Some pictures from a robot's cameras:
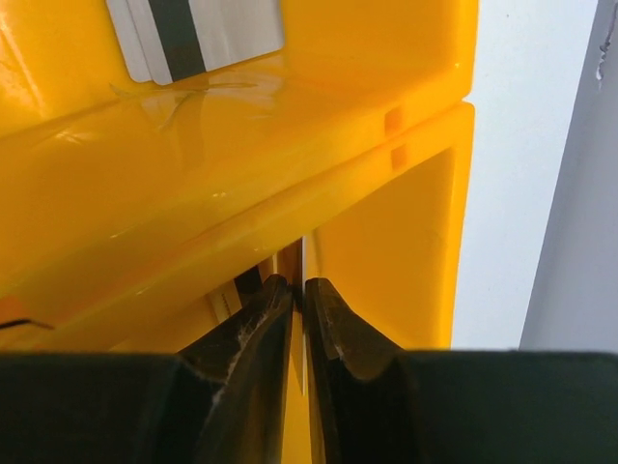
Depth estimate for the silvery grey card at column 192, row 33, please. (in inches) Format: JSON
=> {"value_in": 5.4}
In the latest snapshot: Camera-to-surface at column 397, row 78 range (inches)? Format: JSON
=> {"value_in": 4.4}
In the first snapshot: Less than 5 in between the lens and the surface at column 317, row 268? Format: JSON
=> {"value": false}
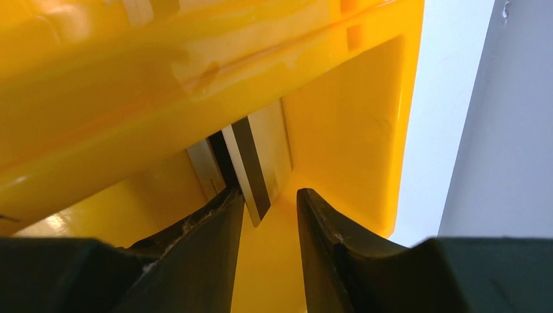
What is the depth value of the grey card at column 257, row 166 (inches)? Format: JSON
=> {"value_in": 5.8}
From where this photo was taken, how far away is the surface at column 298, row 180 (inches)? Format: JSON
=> {"value_in": 7.1}
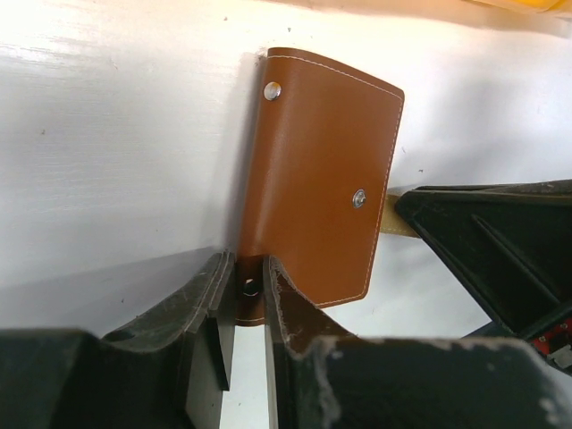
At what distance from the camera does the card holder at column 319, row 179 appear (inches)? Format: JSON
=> {"value_in": 6.2}
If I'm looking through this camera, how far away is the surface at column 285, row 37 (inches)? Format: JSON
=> {"value_in": 5.9}
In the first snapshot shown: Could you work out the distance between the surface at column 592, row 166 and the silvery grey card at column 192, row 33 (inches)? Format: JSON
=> {"value_in": 17.1}
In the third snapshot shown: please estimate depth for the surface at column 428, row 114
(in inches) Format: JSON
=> {"value_in": 8.7}
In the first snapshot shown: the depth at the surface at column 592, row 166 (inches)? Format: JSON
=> {"value_in": 16.6}
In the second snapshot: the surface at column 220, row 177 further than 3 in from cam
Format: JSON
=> {"value": true}
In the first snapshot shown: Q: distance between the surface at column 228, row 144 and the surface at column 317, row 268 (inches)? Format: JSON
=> {"value_in": 4.7}
